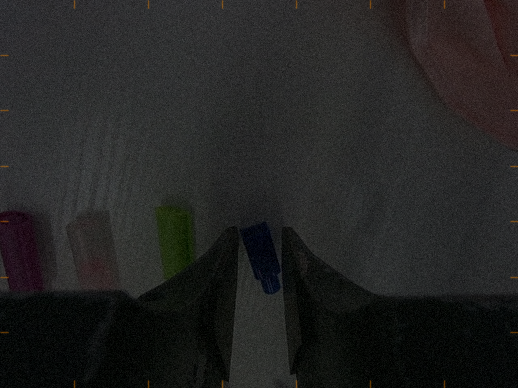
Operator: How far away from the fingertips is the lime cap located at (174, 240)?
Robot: 3.8 centimeters
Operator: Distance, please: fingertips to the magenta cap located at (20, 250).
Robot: 9.8 centimeters
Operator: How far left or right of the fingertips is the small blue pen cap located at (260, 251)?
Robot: Right by 0.1 centimeters
